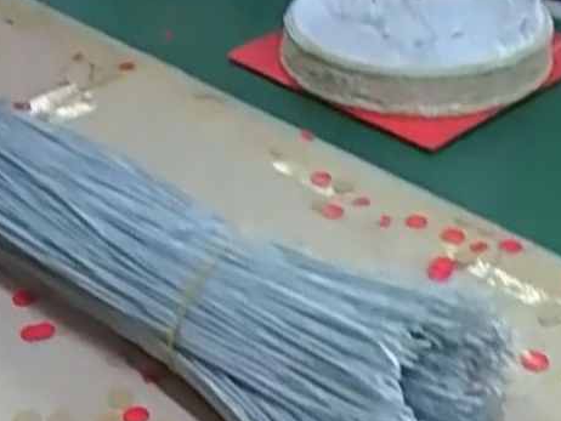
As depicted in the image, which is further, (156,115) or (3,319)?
(156,115)

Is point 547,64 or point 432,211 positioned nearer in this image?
point 432,211

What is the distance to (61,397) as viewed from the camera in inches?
17.59

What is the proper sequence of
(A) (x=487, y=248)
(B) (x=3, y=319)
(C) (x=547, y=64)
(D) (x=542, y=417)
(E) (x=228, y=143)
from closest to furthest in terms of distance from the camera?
(D) (x=542, y=417), (B) (x=3, y=319), (A) (x=487, y=248), (E) (x=228, y=143), (C) (x=547, y=64)

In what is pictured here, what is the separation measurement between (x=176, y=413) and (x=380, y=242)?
0.192 metres

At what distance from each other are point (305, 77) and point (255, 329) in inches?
13.91

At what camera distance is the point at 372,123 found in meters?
0.713

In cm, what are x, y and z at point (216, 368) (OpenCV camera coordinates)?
(-3.0, 7.4, 42.1)

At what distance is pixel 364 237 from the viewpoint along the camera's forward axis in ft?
1.899

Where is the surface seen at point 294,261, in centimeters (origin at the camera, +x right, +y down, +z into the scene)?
(0.6, 2.4, 42.0)

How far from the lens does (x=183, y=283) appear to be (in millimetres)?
434

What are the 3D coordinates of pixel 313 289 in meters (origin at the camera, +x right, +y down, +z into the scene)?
(0.015, 0.035, 0.408)

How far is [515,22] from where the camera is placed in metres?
0.704

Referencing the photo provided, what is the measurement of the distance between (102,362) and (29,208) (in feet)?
0.322

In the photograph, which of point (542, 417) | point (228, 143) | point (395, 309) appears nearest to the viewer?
point (395, 309)

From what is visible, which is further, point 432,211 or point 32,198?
point 432,211

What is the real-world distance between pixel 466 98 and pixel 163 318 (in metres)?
0.350

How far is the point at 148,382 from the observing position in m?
0.461

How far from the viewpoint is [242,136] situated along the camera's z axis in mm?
660

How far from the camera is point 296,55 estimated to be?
736 mm

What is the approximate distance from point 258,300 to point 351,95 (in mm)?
321

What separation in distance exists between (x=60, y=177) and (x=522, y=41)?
38.6 centimetres

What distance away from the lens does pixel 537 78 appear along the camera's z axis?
729 mm
